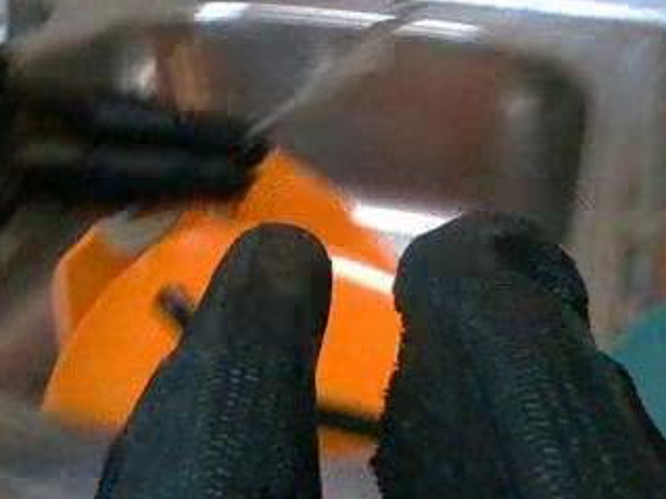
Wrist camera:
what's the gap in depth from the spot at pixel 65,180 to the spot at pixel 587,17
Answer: Around 12.3 inches
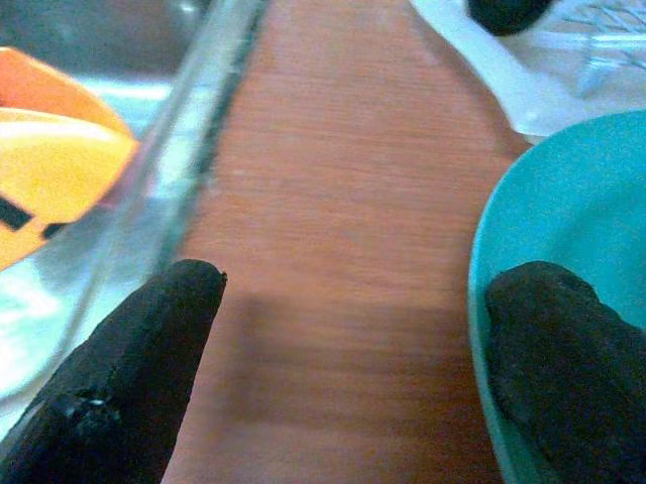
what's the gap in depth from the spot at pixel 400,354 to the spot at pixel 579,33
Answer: Around 3.7 inches
